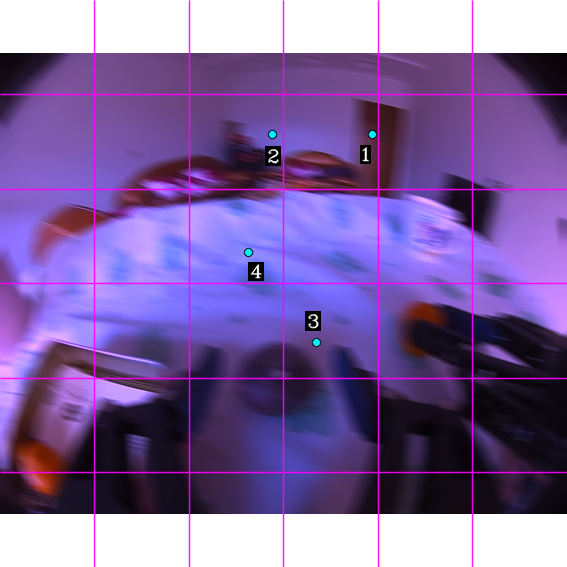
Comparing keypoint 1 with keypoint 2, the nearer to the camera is keypoint 1.
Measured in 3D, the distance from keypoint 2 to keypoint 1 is 6.4 feet.
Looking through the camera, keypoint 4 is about 1.0 feet away.
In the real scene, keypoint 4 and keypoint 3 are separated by 0.6 feet, point to point.
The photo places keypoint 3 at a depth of 0.6 feet.
